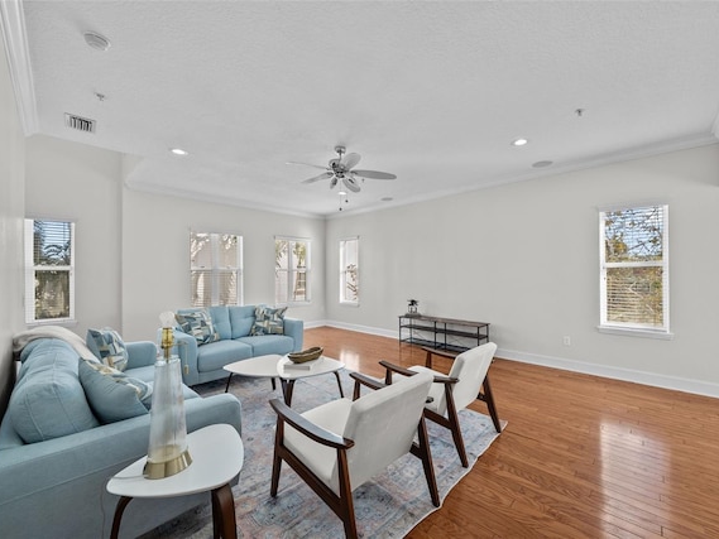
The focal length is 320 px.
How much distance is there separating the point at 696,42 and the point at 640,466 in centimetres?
285

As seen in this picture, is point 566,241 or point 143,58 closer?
point 143,58

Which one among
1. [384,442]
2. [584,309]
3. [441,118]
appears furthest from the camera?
[584,309]

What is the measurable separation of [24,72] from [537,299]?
5.54m

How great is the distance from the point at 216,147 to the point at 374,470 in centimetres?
359

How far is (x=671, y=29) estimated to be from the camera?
1798 mm

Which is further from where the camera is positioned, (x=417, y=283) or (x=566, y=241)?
(x=417, y=283)

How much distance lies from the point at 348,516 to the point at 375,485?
26.7 inches

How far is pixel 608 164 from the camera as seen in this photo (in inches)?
150

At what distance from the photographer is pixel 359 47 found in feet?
6.60

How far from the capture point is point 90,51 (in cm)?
212

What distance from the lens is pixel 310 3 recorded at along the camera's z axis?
1701 millimetres

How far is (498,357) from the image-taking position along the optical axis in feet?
15.7

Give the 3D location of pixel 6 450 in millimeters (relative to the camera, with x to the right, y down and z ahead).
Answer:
(-1373, 706, 1319)

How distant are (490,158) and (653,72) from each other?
1778mm

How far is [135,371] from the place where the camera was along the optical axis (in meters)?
3.06

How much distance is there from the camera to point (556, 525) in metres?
1.66

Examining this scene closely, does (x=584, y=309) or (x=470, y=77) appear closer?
(x=470, y=77)

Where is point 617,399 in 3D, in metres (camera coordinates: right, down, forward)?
(2.73, 1.37, 3.19)

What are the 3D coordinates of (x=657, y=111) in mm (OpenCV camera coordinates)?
(2706, -1432, 2712)

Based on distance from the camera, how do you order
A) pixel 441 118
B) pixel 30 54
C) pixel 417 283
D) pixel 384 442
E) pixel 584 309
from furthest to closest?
pixel 417 283, pixel 584 309, pixel 441 118, pixel 30 54, pixel 384 442

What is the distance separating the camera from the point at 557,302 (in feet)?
13.8

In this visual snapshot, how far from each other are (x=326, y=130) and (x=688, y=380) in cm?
474
